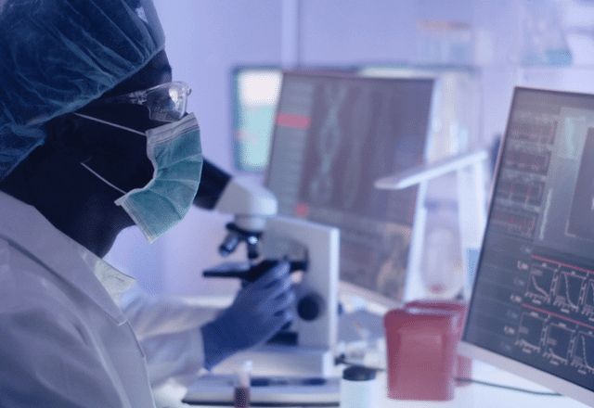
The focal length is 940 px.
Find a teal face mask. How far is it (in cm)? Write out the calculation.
Position in the image: (166, 176)
Edge pixels: (147, 238), (185, 116)
Size in the image = √((185 - 147)² + (238 - 116)²) = 128 px
Physical size ≈ 14.4 cm
Distance = focal length · physical size / size in the image = 940 · 14.4 / 128 = 105.8 cm
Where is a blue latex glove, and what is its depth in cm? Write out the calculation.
Position in the image: (251, 316)
Edge pixels: (204, 360), (290, 278)
Size in the image = √((290 - 204)² + (360 - 278)²) = 119 px
Physical size ≈ 15.4 cm
Distance = focal length · physical size / size in the image = 940 · 15.4 / 119 = 121.6 cm
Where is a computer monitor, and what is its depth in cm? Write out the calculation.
Position in the image: (349, 168)
Edge pixels: (334, 73), (380, 303)
Size in the image = √((380 - 334)² + (303 - 73)²) = 235 px
Physical size ≈ 34.0 cm
Distance = focal length · physical size / size in the image = 940 · 34.0 / 235 = 136.0 cm
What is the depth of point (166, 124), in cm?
103.5
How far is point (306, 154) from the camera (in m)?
1.441
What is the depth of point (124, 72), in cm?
98.9
